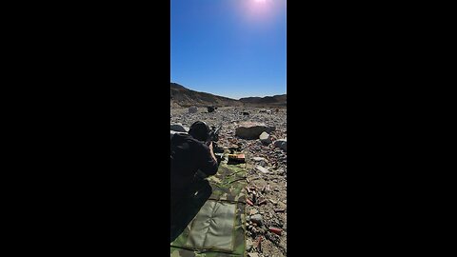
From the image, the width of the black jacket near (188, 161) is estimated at 0.45 meters.
